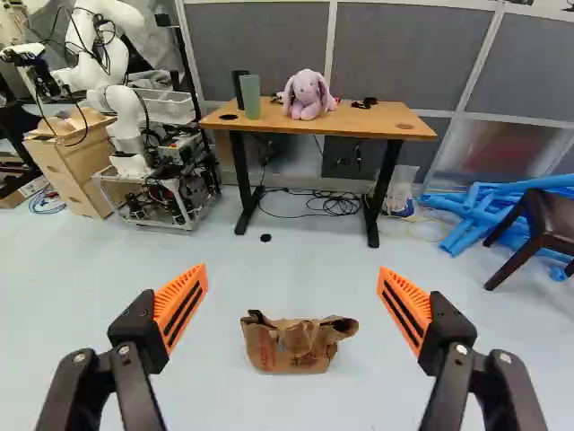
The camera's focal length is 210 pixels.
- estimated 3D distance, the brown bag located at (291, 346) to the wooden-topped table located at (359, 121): 100.5 centimeters
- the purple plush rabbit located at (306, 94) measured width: 24.1 centimeters
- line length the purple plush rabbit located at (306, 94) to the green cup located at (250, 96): 25.2 centimeters
